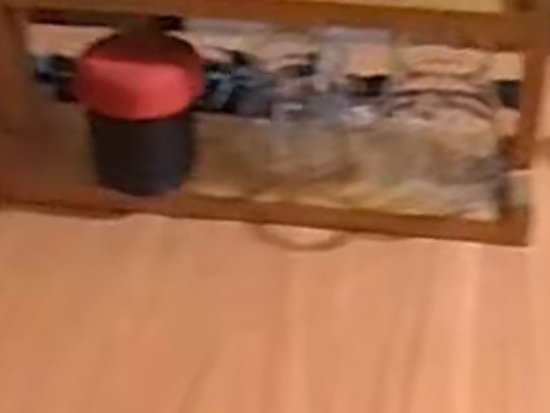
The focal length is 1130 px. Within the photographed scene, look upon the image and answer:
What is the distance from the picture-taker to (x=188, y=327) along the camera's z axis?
78.5 centimetres

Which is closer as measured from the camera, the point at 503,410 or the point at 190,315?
the point at 503,410

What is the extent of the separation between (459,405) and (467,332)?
6.7cm

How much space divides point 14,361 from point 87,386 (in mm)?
57

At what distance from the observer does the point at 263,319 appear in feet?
2.592

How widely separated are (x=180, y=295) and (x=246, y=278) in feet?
0.165

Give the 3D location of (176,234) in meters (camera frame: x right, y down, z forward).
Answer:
(-0.076, 0.022, 0.868)

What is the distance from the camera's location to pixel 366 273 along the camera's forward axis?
32.54 inches

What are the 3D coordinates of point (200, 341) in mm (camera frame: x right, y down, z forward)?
(-51, 92, 774)

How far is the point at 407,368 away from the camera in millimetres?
755

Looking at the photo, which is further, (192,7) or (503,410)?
(192,7)

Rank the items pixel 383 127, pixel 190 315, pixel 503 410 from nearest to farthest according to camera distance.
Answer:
pixel 503 410 → pixel 190 315 → pixel 383 127

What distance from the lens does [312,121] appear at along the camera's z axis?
3.035 ft

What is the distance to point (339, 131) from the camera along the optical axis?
91.6 centimetres

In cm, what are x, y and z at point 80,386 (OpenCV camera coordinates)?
(-12.8, 11.9, 74.2)

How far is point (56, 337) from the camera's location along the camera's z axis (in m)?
0.781

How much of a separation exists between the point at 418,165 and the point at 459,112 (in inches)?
2.03

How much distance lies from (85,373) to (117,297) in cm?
7.9

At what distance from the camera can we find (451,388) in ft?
2.431

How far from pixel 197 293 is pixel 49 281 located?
11.1 cm

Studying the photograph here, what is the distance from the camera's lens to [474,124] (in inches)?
34.64

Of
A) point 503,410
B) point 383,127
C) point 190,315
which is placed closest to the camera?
point 503,410
